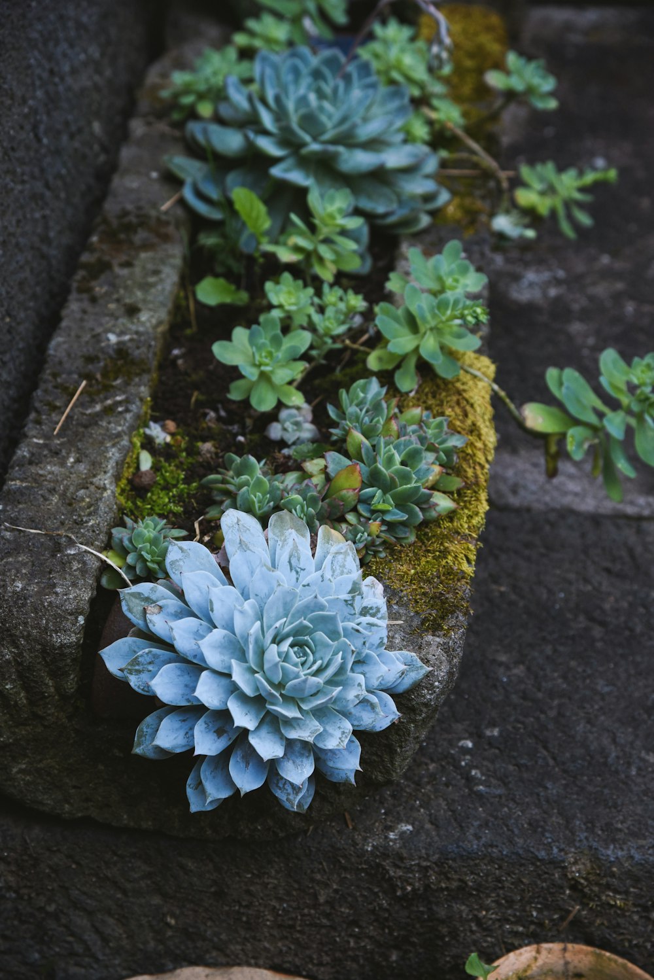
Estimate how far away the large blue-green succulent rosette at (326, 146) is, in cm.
151.6
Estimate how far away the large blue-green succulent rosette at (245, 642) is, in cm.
127.3
